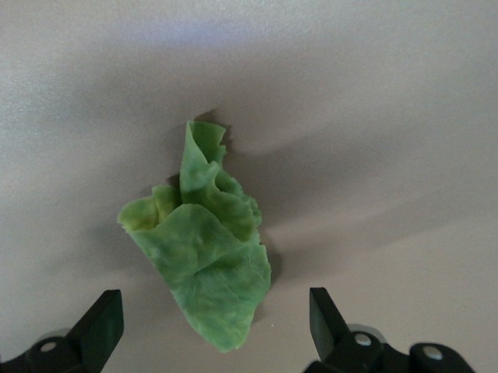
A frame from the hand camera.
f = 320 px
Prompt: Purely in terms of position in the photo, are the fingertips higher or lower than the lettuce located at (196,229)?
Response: lower

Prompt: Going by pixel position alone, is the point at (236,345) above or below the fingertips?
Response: below

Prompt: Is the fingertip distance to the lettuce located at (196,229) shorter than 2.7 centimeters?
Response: nope

